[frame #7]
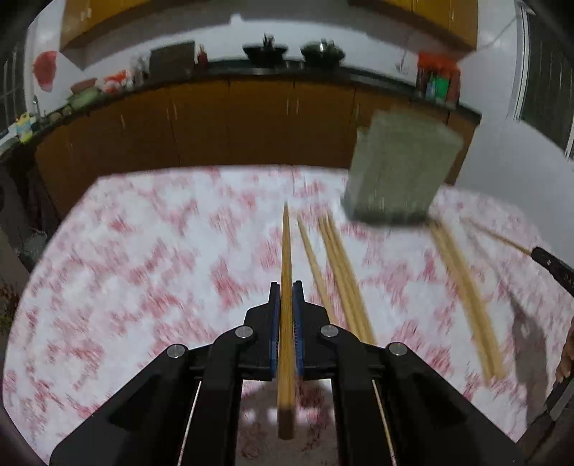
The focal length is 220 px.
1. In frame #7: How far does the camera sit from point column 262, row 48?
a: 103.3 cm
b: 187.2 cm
a: 103.3 cm
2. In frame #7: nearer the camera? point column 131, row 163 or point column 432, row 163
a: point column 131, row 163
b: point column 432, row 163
b: point column 432, row 163
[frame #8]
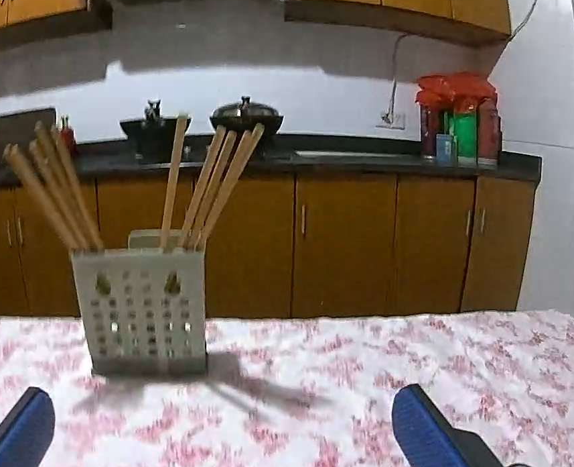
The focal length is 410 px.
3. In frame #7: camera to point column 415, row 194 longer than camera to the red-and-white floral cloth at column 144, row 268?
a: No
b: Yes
b: Yes
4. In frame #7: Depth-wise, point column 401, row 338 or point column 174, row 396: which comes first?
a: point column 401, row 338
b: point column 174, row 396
b: point column 174, row 396
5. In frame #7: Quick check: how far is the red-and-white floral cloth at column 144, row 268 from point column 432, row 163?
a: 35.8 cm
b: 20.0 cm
a: 35.8 cm
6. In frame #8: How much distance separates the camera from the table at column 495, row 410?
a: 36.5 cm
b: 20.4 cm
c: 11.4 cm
a: 36.5 cm
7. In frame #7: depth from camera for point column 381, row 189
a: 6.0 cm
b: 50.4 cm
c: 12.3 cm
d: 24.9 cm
d: 24.9 cm
